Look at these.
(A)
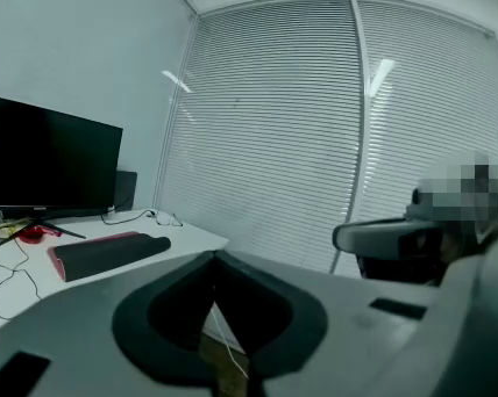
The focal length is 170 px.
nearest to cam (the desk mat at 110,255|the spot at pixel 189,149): the desk mat at 110,255
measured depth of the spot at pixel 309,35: 79 cm
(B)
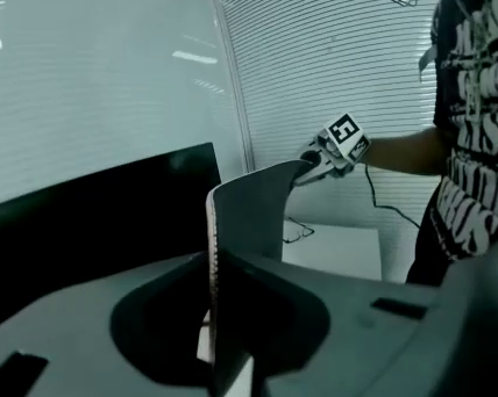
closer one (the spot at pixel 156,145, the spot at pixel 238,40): the spot at pixel 156,145
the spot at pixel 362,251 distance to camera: 65 cm
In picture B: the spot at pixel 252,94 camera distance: 78 cm
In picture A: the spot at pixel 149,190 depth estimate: 107 cm
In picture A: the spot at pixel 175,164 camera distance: 109 cm
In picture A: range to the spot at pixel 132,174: 86 cm
